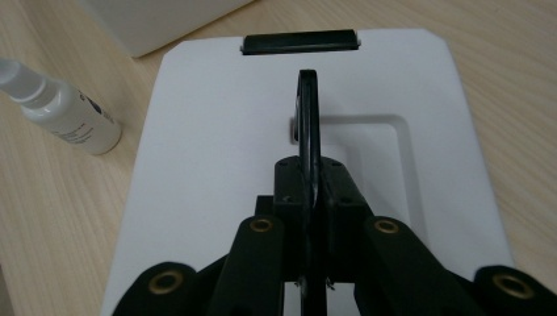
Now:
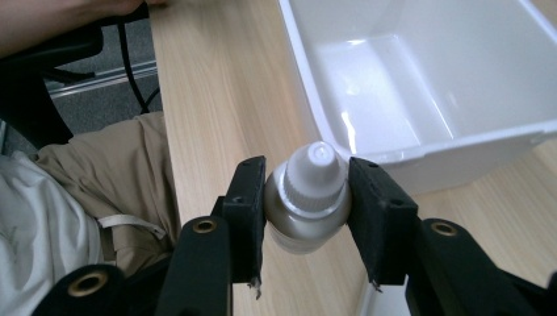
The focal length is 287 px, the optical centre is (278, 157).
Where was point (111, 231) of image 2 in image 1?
out of view
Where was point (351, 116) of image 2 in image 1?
out of view
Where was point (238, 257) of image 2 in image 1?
on the gripper
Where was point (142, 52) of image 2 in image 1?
hidden
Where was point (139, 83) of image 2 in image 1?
hidden
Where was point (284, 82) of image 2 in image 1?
out of view
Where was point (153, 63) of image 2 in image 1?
hidden
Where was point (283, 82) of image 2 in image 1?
out of view
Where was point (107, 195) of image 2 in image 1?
out of view
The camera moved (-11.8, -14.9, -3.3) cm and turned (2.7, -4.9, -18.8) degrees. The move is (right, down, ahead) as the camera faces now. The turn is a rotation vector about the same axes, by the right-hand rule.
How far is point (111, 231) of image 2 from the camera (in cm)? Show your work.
Match in image 1: out of view, so can't triangulate
Depth by eye ≈ 36.2 cm
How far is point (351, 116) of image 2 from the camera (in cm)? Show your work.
Match in image 1: out of view, so can't triangulate
Depth by eye ≈ 32.3 cm
